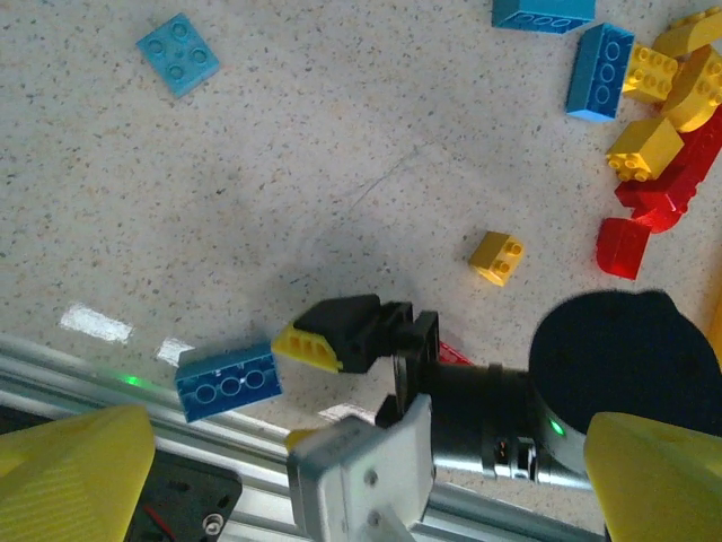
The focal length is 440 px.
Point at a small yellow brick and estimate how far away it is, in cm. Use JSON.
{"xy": [494, 260], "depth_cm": 32.4}
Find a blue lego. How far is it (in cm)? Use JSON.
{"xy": [605, 44], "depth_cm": 32.6}
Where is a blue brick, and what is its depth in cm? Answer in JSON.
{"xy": [174, 47], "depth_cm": 24.4}
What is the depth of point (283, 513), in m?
0.34
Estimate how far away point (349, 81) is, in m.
0.29
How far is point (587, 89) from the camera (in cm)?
32.7
